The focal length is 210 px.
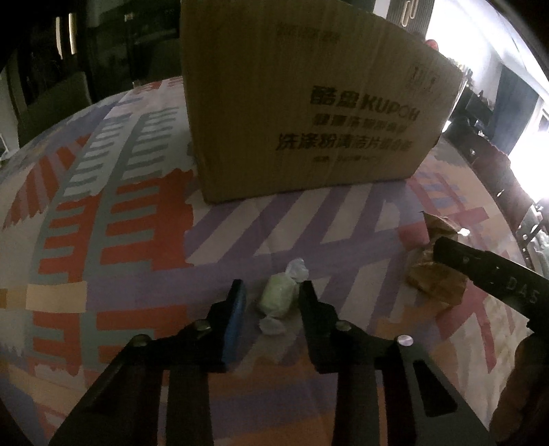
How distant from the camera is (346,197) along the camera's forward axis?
0.594 feet

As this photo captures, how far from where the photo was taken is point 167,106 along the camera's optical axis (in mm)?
268

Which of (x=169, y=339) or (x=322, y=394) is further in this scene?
(x=322, y=394)

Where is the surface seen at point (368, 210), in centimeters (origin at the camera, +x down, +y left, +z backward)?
(-2.0, -8.7, -17.6)

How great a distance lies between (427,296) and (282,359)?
12.7 cm

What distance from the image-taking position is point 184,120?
0.782 ft

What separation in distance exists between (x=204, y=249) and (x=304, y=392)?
4.45 inches

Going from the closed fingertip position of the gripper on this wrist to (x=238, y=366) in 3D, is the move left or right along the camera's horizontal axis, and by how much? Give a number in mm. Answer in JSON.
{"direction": "left", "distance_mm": 18}

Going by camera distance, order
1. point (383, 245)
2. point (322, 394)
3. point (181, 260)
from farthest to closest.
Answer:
point (383, 245), point (181, 260), point (322, 394)

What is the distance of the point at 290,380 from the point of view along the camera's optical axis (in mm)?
99

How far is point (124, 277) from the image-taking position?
120mm

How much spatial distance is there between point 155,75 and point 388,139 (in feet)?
1.998

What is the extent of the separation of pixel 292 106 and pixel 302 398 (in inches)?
6.57

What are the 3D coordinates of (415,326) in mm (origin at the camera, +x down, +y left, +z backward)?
(70, -107, -120)

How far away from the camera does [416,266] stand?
0.138 meters

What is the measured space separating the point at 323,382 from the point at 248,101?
0.532ft

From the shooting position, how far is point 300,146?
13.2 centimetres

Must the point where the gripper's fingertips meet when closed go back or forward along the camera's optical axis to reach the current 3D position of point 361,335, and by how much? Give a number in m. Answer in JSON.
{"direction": "back", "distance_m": 0.059}

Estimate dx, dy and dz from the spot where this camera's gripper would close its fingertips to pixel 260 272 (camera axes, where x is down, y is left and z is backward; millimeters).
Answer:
(-9, 7, -5)

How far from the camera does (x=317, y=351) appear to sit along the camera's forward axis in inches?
2.64

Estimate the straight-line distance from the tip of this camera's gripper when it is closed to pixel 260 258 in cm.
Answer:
2.2

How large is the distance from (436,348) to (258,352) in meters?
0.139

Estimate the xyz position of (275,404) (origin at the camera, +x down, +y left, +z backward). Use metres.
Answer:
(0.097, -0.002, -0.090)

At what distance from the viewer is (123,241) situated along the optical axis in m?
0.135

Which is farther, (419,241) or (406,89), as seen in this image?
(419,241)

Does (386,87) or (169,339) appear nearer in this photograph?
(169,339)

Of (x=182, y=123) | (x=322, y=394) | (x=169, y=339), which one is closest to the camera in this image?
(x=169, y=339)
